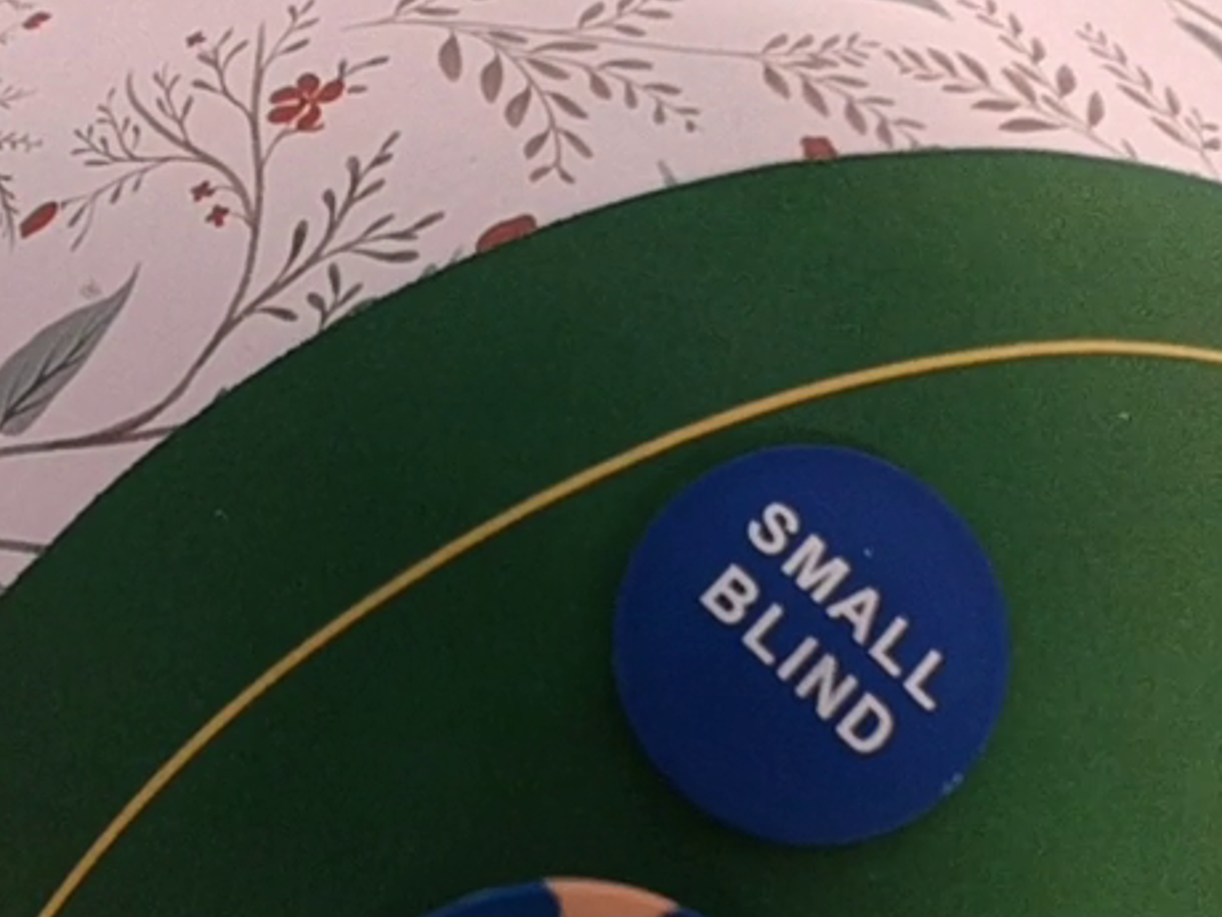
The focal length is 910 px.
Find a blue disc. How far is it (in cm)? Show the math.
Position in the image: (814, 636)
Edges: (811, 447), (811, 843)
Size in pixels = 843 − 447 = 396 px
Real size ≈ 4.8 cm
Depth = focal length × real size ÷ size in pixels = 910 × 4.8 ÷ 396 = 11.0 cm
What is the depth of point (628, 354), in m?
0.117
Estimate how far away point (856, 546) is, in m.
0.106
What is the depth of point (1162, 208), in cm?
12.0
